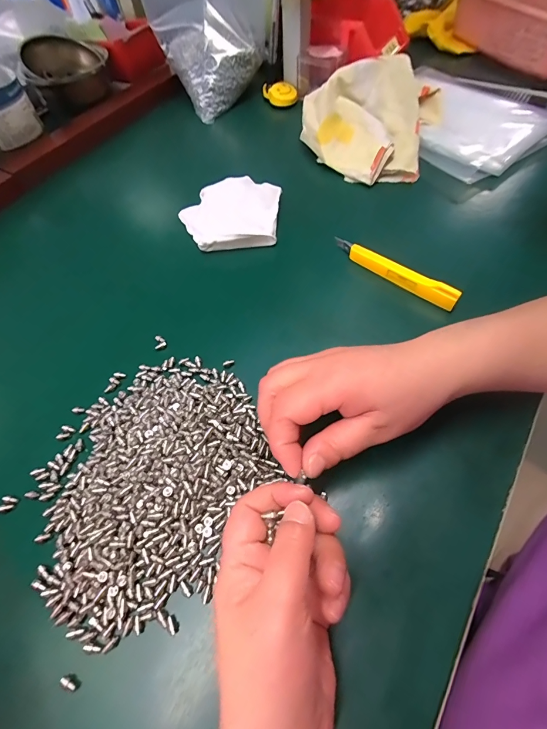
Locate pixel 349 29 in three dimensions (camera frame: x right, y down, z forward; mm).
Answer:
(107, -474, 487)

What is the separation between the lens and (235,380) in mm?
290

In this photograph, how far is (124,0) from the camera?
0.592m

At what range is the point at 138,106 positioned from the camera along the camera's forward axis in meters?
0.559

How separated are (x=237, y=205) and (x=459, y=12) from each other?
24.30 inches

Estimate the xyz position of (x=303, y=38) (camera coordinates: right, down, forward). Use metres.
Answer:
(0.043, -0.471, 0.498)

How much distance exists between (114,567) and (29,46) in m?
0.701

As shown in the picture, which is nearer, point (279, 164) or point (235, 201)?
point (235, 201)

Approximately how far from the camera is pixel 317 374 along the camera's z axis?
0.208 m

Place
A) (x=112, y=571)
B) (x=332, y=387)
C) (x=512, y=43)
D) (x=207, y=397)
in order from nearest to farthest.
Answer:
1. (x=332, y=387)
2. (x=112, y=571)
3. (x=207, y=397)
4. (x=512, y=43)

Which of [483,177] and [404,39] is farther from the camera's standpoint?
[404,39]

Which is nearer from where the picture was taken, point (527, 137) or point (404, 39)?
point (527, 137)

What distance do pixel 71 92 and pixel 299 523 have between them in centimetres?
65.8

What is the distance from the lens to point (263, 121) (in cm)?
54.7

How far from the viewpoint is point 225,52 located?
498 mm

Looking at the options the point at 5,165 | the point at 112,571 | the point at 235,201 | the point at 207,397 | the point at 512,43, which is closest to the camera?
the point at 112,571

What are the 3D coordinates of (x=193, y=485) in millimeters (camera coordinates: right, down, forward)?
(-55, 83, 236)

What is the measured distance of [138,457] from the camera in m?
0.252

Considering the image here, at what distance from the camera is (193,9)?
484 mm

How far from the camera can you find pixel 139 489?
237 millimetres

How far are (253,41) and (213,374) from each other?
518mm

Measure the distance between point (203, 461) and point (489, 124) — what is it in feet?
1.756

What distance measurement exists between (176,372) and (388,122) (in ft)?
1.288
